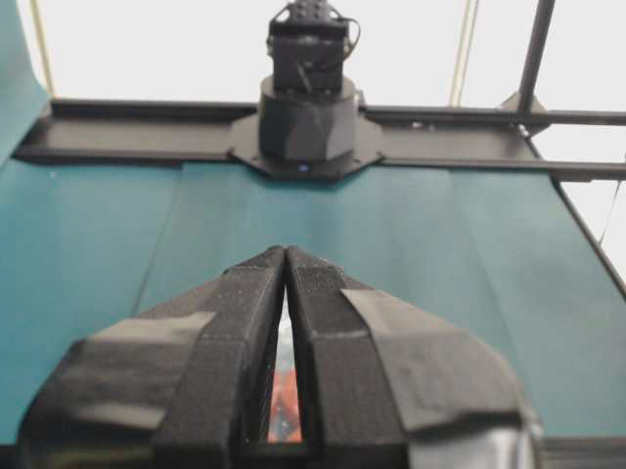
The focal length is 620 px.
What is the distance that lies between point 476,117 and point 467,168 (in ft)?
0.606

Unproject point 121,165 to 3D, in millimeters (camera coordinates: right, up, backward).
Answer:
(-229, 83, -794)

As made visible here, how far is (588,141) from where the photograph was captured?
914 mm

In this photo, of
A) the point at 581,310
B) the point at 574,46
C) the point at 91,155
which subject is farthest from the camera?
the point at 574,46

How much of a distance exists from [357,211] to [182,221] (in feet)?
0.637

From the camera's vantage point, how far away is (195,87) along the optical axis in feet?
5.188

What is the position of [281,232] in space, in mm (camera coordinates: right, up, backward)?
(-22, -2, -659)

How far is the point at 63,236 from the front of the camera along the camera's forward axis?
0.644 meters

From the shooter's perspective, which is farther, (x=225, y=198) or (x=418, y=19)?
(x=418, y=19)

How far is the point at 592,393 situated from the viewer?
0.472 m

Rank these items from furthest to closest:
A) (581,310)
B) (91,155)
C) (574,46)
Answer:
(574,46) → (91,155) → (581,310)

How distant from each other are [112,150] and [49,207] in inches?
5.66

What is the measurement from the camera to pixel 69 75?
61.34 inches

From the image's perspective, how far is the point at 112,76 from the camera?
156.5cm

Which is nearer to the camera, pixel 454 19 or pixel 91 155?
pixel 91 155

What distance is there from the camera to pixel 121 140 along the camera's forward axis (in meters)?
0.863

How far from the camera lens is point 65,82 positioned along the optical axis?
61.66 inches

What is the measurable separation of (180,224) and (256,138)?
0.220 meters

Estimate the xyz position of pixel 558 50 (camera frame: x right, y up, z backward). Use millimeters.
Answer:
(591, 415, -1424)

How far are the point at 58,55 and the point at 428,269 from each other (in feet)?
4.141

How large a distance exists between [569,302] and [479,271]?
85mm

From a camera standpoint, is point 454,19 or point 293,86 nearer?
point 293,86

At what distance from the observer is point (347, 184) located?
0.760m
